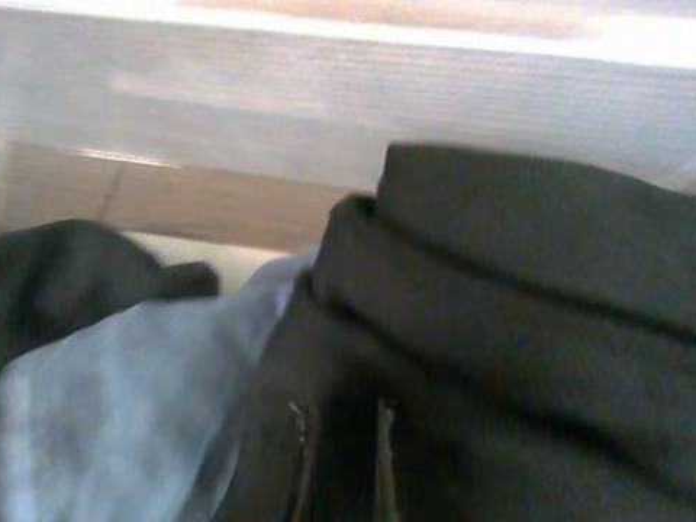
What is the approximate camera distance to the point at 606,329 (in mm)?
109

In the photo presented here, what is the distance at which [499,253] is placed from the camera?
111 mm

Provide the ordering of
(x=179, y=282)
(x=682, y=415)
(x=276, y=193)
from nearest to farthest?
(x=682, y=415), (x=179, y=282), (x=276, y=193)

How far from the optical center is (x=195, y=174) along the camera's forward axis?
16.3 cm

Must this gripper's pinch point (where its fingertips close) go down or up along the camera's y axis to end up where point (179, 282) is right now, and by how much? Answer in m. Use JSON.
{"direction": "up", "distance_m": 0.029}

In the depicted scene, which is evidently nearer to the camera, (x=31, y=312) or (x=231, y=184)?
(x=31, y=312)

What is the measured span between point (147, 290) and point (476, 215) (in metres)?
0.088

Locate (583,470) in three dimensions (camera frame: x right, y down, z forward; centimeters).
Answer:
(5.1, 4.5, 10.3)

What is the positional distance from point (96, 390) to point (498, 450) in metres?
0.095

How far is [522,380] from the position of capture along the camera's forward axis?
10.7 centimetres

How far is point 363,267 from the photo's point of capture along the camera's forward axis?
112 mm

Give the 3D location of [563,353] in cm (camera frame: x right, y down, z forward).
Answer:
(4.8, 2.1, 10.8)

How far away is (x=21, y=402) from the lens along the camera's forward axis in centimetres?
11.3

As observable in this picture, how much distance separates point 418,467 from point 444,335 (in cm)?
4.2

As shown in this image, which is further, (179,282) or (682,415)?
(179,282)

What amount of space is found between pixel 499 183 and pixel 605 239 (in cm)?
2.8

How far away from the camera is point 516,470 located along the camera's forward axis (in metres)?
0.102

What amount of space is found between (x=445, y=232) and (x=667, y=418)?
0.207ft

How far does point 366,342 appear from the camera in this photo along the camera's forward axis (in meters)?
0.108

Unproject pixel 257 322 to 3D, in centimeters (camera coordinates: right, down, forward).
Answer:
(-2.3, 1.6, 11.9)

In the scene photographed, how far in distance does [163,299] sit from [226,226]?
0.146ft

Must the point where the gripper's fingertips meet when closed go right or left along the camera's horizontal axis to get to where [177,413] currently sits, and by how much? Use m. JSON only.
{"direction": "left", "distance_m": 0.037}

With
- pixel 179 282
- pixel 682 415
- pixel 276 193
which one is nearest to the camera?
pixel 682 415

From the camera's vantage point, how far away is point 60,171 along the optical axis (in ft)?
0.552

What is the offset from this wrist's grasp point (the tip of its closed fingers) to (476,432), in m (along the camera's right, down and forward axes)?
(0.032, 0.003, 0.009)

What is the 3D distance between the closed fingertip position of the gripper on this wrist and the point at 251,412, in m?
0.025

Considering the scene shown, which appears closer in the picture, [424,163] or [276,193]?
[424,163]
